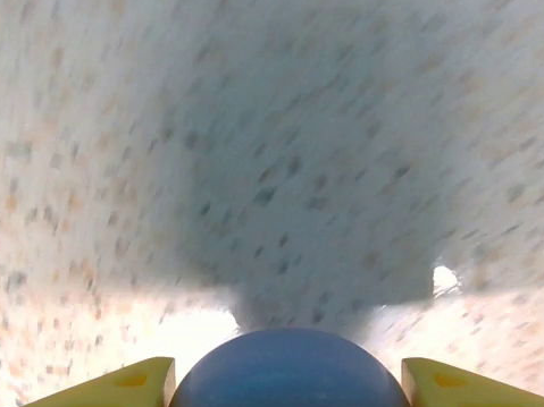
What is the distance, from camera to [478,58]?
0.301ft

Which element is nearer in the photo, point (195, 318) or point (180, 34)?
point (180, 34)

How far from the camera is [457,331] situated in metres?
0.111

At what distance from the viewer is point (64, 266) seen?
11.6cm

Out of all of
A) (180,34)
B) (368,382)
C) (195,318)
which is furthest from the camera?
(195,318)

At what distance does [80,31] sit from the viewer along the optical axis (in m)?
0.098

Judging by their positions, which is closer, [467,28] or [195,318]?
[467,28]

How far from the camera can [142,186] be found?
107mm

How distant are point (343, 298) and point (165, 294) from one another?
0.046 m

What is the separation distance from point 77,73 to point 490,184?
0.096 metres

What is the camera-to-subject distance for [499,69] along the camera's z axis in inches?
3.63

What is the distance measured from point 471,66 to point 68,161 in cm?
9.3

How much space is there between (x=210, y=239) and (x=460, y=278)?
62 millimetres

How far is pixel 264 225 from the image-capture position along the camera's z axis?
0.352 feet

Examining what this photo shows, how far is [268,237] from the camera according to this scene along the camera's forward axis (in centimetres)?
10.8

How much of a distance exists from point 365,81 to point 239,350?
6.1cm

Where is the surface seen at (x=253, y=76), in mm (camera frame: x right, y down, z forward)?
(-4, -28, 97)

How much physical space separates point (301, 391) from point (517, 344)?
6.9cm

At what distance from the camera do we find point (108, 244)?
0.369ft

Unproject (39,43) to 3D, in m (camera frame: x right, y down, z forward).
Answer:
(-0.051, -0.035, 0.100)

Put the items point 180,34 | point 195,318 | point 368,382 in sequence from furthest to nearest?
1. point 195,318
2. point 180,34
3. point 368,382

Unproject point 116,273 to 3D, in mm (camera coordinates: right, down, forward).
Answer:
(-40, 18, 115)

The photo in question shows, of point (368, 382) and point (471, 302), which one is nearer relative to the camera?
point (368, 382)
